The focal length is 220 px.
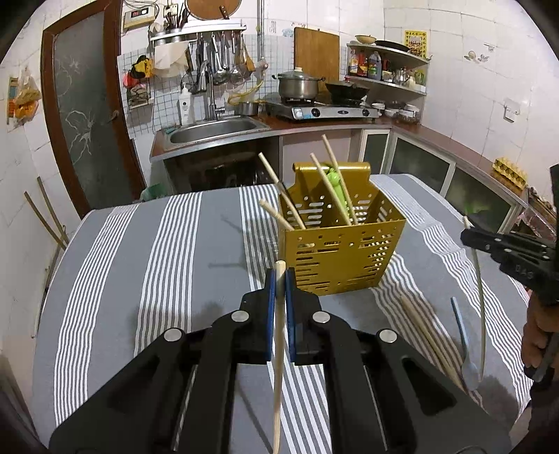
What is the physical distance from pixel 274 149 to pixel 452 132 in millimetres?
1567

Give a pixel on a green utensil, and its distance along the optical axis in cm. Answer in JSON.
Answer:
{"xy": [334, 182], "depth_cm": 25.1}

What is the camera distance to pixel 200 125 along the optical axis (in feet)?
3.606

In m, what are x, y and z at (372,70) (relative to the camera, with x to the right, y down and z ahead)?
(0.794, -1.301, 1.374)

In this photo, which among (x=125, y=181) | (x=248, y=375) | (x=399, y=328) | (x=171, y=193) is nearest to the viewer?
(x=248, y=375)

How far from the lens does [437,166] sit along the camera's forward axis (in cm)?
108.0

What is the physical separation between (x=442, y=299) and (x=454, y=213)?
12.04 inches

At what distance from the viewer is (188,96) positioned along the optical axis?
3.537ft

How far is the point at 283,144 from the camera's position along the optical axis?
1.076m

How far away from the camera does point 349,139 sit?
128.3 cm

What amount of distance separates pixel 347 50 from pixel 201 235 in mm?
1944

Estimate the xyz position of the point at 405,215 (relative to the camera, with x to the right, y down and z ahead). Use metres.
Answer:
(0.293, -0.018, 0.440)

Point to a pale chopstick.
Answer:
(278, 349)

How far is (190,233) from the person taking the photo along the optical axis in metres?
0.392

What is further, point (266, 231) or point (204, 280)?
point (266, 231)

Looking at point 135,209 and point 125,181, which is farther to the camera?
point 125,181

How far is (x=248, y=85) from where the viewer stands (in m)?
1.236

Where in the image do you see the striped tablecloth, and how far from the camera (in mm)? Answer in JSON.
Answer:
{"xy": [175, 265], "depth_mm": 328}

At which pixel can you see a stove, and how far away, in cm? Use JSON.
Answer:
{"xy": [321, 110], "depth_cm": 107.9}

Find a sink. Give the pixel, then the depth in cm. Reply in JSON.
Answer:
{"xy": [213, 131], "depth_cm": 108.7}

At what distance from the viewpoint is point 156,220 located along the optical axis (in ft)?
1.369

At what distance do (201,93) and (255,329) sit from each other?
57.02 inches

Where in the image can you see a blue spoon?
(470, 372)
